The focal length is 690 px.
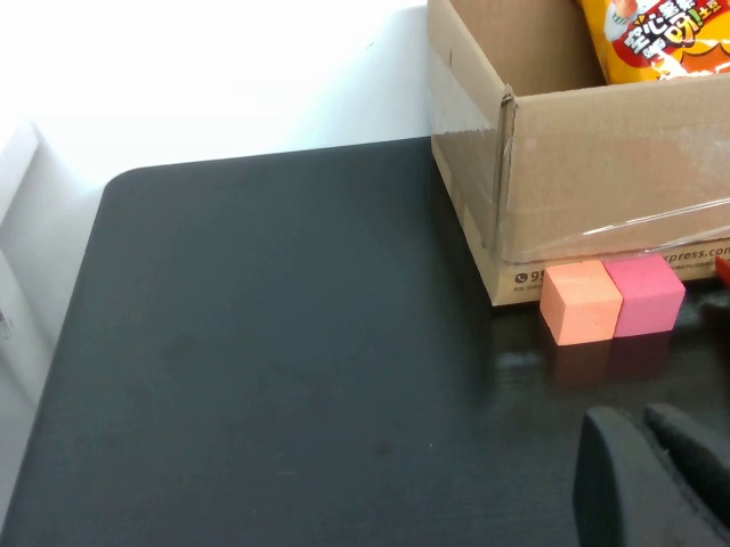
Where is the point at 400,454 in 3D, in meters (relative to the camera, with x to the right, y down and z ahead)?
(0.022, 0.094, 0.379)

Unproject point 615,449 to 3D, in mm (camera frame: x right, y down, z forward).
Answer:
(35, 23, 94)

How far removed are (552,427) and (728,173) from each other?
198 mm

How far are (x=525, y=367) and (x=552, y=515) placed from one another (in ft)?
0.328

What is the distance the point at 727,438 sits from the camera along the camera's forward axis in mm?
375

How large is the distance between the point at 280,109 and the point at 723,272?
15.10 inches

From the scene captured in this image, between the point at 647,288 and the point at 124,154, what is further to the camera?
the point at 124,154

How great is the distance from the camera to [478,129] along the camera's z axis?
430 millimetres

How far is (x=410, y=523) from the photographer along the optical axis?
34.7 centimetres

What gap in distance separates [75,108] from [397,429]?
0.413 m

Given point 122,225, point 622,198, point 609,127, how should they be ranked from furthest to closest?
point 122,225 > point 622,198 > point 609,127

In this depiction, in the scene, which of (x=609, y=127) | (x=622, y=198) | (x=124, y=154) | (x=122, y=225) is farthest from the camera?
(x=124, y=154)

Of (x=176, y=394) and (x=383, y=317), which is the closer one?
(x=176, y=394)

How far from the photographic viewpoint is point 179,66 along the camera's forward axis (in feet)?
1.934

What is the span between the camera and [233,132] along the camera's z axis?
2.073ft

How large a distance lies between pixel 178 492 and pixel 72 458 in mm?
70

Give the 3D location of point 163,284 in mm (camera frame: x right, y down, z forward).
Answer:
(-144, 1, 505)

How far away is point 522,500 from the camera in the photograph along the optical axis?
0.353m

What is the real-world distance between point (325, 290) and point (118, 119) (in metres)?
0.270

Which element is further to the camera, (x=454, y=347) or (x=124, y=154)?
(x=124, y=154)

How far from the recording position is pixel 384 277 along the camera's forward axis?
19.52 inches

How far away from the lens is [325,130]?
25.25 inches

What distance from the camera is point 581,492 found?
0.112m
